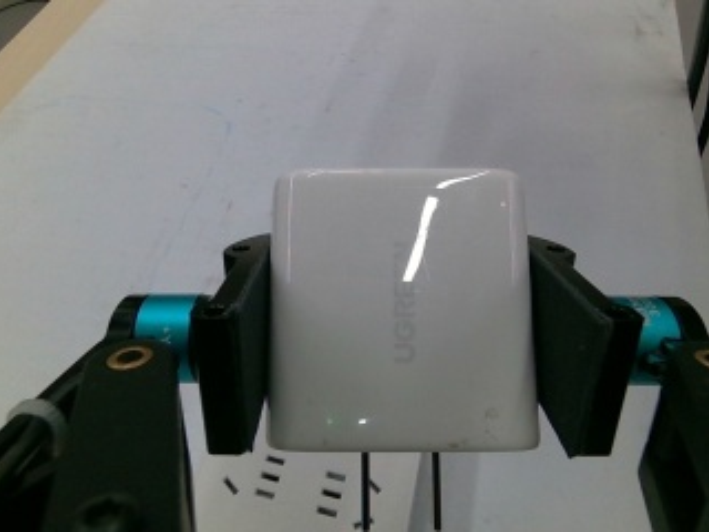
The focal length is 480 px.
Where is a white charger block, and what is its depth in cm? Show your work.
Position in the image: (404, 375)
Edge pixels: (403, 171), (403, 448)
Size in the image = 448 - 171 = 277 px
True size ~ 4.5 cm
Distance from the camera = focal length * true size / size in the image = 480 * 4.5 / 277 = 7.8 cm
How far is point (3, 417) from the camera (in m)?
0.240
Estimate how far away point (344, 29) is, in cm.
39.2
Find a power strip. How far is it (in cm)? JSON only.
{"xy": [269, 490], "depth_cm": 18.3}
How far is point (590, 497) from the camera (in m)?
0.196
